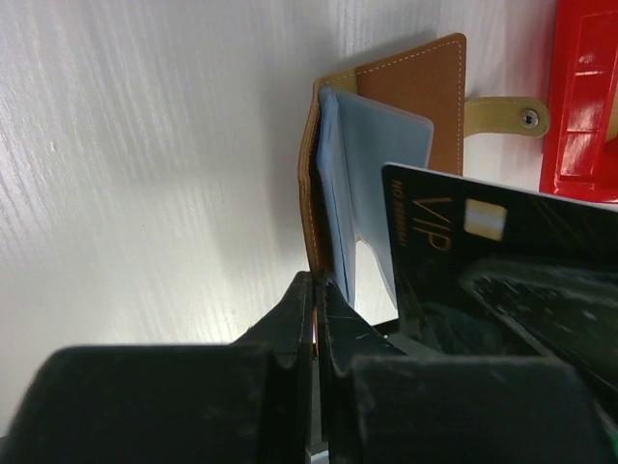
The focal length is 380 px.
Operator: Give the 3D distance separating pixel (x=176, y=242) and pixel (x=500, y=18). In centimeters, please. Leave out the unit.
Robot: 20.8
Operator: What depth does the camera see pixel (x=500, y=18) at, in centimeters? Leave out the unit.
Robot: 19.8
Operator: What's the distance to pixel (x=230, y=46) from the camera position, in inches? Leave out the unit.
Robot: 6.3
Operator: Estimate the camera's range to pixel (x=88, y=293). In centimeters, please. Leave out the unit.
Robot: 19.1
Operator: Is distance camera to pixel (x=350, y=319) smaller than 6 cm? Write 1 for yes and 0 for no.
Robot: 0
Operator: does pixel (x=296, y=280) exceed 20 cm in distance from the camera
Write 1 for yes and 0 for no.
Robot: 0
